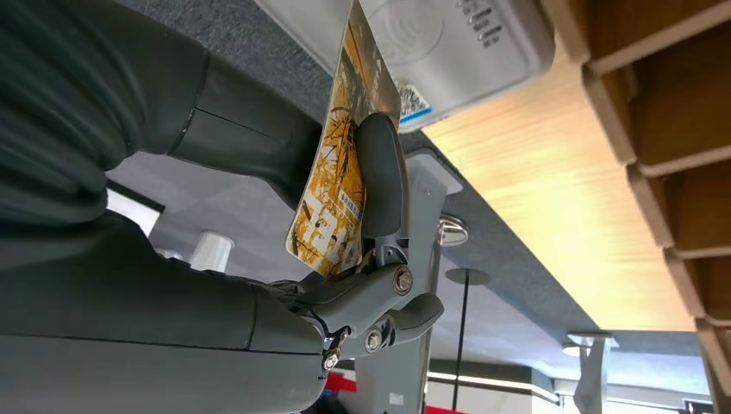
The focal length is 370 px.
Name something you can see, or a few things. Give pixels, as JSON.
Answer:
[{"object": "card reader", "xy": [448, 43]}]

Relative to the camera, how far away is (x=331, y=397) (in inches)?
48.01

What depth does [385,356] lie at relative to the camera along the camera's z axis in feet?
3.930
